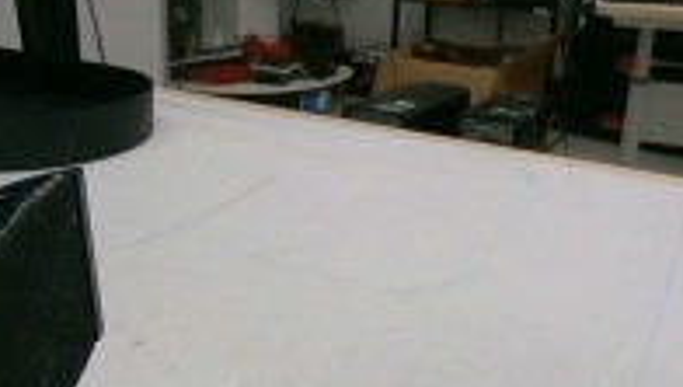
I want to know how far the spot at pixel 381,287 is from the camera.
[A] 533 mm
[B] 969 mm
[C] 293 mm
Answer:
[C]
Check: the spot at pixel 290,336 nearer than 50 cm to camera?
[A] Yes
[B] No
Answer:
[A]
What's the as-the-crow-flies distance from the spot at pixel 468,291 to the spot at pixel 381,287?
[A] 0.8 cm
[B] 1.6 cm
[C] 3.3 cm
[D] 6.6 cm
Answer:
[C]
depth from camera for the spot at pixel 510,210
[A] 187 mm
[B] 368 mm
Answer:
[B]
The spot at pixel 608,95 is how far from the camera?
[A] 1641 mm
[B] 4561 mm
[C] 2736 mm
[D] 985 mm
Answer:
[C]
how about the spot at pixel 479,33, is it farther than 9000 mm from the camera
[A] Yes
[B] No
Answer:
[B]
